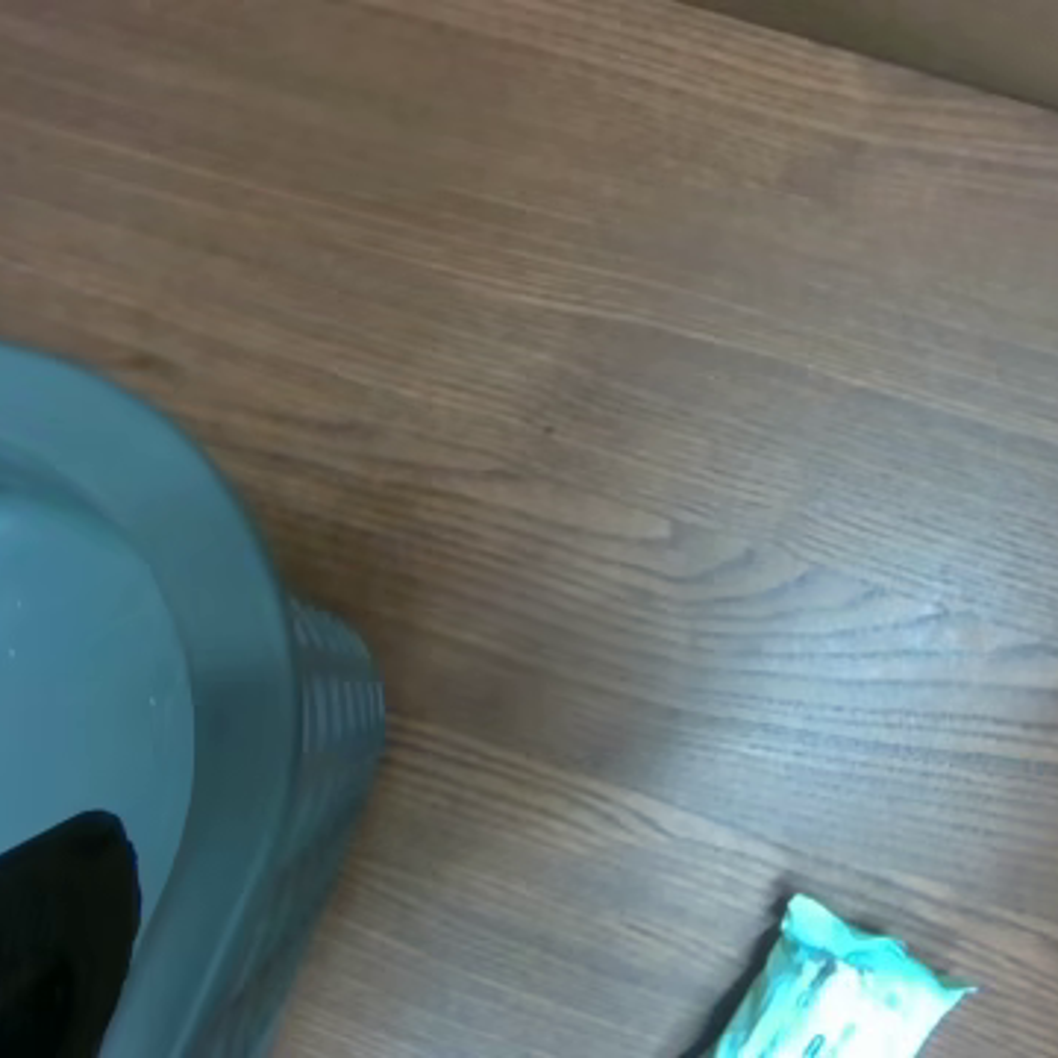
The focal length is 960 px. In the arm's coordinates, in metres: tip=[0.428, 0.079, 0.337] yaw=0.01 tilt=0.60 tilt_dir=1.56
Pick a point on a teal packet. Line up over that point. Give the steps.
Teal packet: pixel (844, 1000)
Going straight down, the gripper lands at: (609, 717)
Offset right in the picture ≈ 0.097 m
Offset up in the picture ≈ -0.110 m
Picture right, in the arm's axes = (cos(yaw), sin(yaw)) = (cos(0.01), sin(0.01)) = (1.000, 0.010)
Picture up, in the arm's axes = (-sin(yaw), cos(yaw)) = (-0.010, 1.000)
Move = offset right × picture right + offset up × picture up = 0.097 × (1.000, 0.010) + (-0.110) × (-0.010, 1.000) = (0.098, -0.109) m
Goal = tip + move = (0.428, 0.079) + (0.098, -0.109) = (0.526, -0.030) m
Length of the move = √(0.098² + (-0.109)²) = 0.147 m
Lined up already (within 0.02 m)? 0.147 ≥ 0.02, so no
